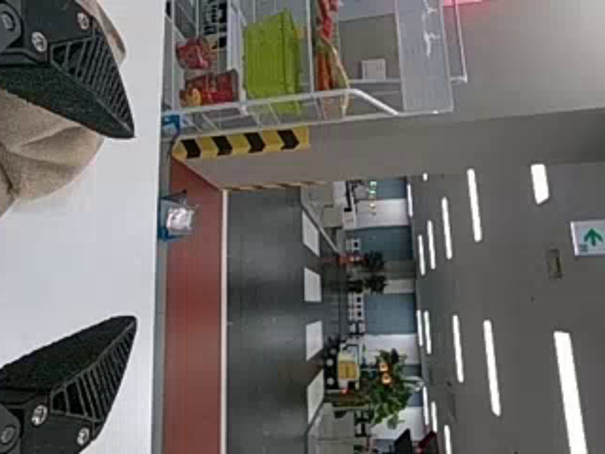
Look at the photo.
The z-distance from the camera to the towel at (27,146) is 12 in.
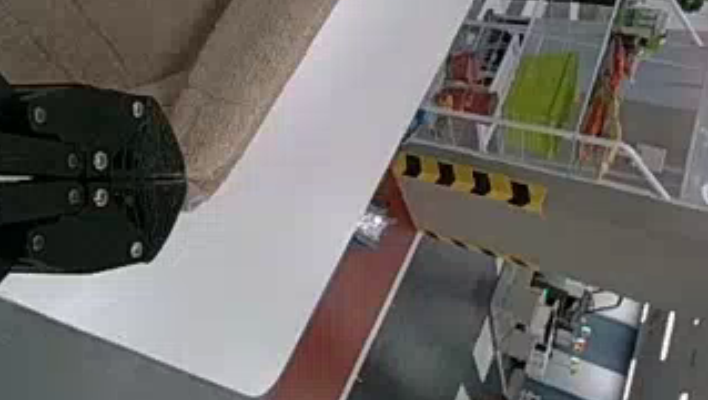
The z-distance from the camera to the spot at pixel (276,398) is 89 in.
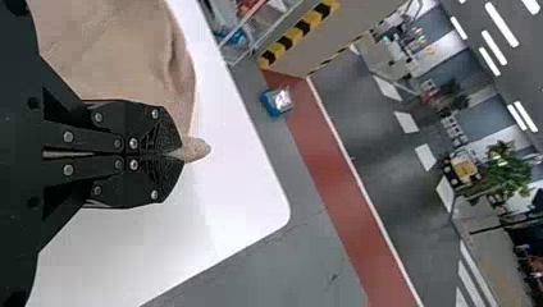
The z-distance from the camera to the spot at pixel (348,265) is 81 in.
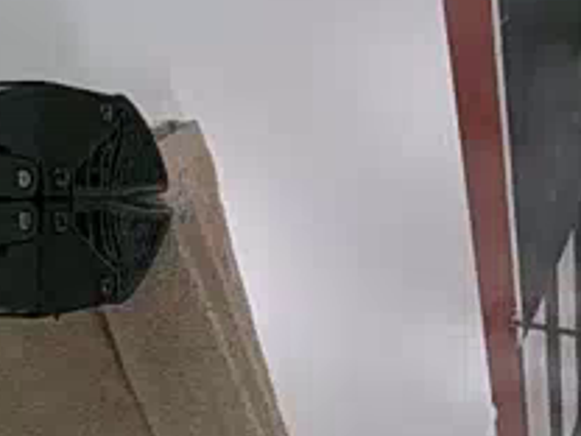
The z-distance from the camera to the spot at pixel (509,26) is 124 in.
